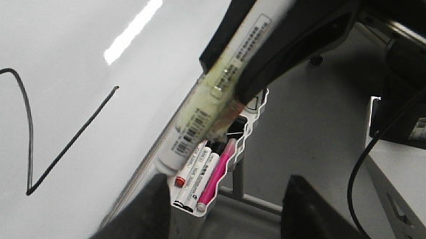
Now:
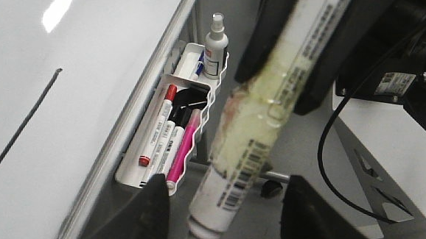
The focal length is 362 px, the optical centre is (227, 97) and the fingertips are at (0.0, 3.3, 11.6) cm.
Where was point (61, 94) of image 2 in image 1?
[116, 107]
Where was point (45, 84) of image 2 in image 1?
[104, 98]
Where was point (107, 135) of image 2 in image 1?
[149, 148]
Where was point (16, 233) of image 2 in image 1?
[64, 222]
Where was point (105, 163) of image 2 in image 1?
[144, 174]
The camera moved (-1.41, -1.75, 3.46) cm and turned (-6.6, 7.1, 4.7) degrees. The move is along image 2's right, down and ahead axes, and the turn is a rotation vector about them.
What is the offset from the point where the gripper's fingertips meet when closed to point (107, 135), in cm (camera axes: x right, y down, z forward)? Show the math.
In image 1: (149, 148)
Lens distortion: small
With the camera's turn undone = (149, 148) rotated by (6.6, -7.1, -4.7) degrees = (105, 115)
Parallax in y = 115 - 135 = -20 px
Pixels from centre = 115 - 97 = 18 px
Depth = (focal length × move down - pixels from centre × move ahead) / parallax = (362 × (-1.75) - 18 × 3.46) / (-20) = (-633.5 - 62.28) / (-20) = -695.78 / (-20) = 34.8 cm
Right of the camera = (x - centre x) × depth / focal length = (107 - 227) × 34.8 / 362 = -11.5 cm
Down from the camera = (y - centre y) × depth / focal length = (135 - 97) × 34.8 / 362 = 3.7 cm
From the fingertips = (right, down, depth) - fingertips = (-11.5, 3.7, 34.8) - (0.0, 3.3, 11.6) = (-11.5, 0.4, 23.2) cm
Would the fingertips close on that exact spot? no
